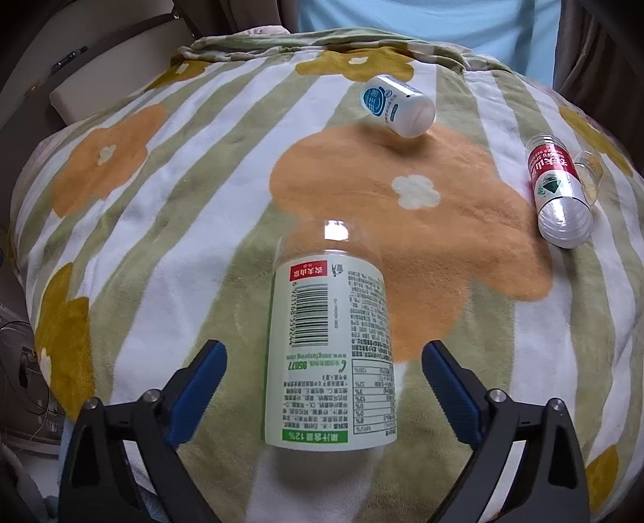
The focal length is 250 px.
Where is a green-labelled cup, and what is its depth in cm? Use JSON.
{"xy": [328, 354], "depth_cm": 8.8}
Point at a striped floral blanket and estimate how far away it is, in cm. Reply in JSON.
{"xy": [161, 225], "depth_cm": 21.9}
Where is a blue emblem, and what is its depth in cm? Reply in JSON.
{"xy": [374, 102], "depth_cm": 22.7}
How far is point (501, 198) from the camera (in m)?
0.177
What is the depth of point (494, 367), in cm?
11.8
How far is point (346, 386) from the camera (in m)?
0.083
